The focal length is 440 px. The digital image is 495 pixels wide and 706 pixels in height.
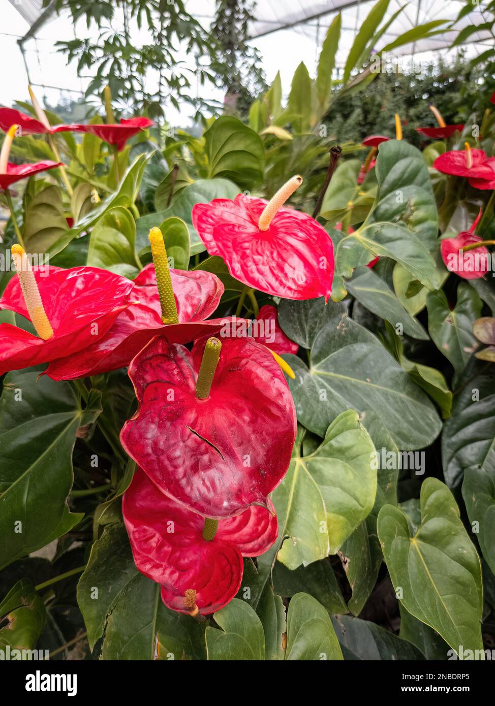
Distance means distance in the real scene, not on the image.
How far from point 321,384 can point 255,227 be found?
205 millimetres

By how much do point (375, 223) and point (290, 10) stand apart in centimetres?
804

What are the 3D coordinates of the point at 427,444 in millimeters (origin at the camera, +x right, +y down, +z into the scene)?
(213, 108, 521)

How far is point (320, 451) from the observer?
0.46 m

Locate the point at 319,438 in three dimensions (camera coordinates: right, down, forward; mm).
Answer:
(81, 96, 499)

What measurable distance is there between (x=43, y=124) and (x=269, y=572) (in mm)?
656

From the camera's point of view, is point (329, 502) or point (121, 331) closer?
point (121, 331)

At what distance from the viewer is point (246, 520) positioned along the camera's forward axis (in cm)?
34

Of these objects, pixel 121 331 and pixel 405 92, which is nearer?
pixel 121 331

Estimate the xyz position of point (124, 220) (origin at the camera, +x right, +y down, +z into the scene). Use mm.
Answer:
(-124, -134, 445)

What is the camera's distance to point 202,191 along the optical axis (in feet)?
1.74

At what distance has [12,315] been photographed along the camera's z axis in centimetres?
45

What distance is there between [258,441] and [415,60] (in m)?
6.96

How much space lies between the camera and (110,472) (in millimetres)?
531

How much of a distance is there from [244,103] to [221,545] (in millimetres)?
3591

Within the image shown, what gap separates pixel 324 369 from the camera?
53 centimetres

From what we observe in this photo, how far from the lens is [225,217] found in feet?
1.29

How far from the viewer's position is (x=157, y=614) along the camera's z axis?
15.2 inches

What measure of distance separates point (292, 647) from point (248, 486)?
0.82 ft

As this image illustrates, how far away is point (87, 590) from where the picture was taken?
1.23ft

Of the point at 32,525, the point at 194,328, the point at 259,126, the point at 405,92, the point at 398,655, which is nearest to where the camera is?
the point at 194,328

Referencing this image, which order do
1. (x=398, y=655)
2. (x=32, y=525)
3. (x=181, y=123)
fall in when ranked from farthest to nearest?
(x=181, y=123), (x=398, y=655), (x=32, y=525)

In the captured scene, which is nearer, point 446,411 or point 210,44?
point 446,411
